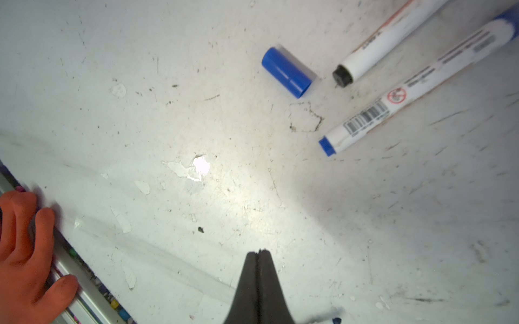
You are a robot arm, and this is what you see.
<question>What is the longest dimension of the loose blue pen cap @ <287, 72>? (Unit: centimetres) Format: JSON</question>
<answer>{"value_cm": 3.5}</answer>
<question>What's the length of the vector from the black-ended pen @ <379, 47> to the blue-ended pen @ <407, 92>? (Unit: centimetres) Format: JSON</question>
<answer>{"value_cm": 2.8}</answer>
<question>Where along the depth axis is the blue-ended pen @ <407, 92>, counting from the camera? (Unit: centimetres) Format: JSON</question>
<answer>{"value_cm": 10.1}</answer>
